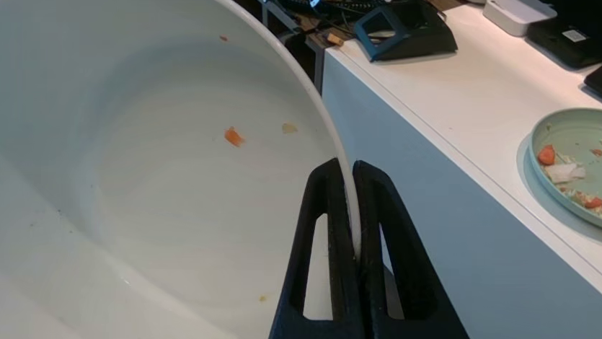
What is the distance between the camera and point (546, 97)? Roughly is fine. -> 643 millimeters
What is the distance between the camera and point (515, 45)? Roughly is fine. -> 734 millimeters
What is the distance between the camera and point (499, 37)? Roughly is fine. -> 747 millimeters
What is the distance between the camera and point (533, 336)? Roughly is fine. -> 531 millimeters
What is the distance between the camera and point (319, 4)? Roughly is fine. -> 748 millimeters
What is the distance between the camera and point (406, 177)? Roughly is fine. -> 647 millimeters
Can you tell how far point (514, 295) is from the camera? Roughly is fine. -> 535 millimeters
